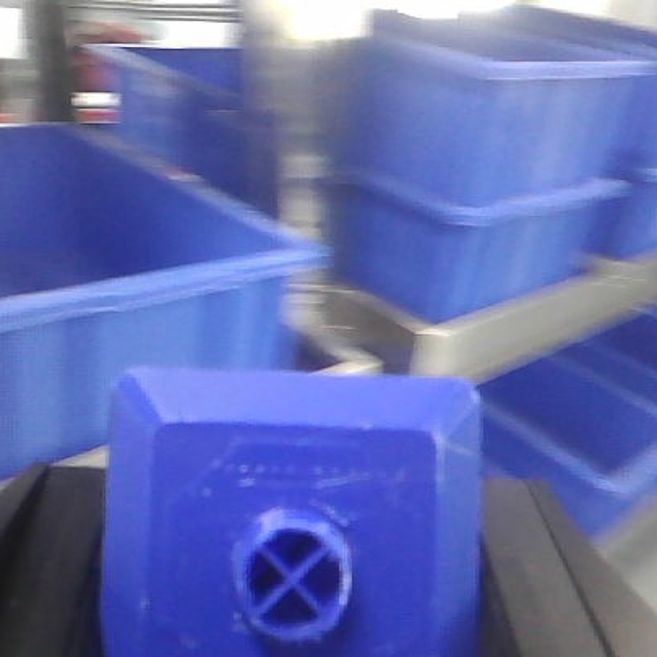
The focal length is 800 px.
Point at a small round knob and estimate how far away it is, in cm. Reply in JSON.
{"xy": [292, 575], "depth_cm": 9.2}
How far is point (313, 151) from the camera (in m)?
0.91
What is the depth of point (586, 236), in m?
1.17
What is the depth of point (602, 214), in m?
1.19
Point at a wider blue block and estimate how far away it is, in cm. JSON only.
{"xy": [250, 471], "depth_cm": 9.3}
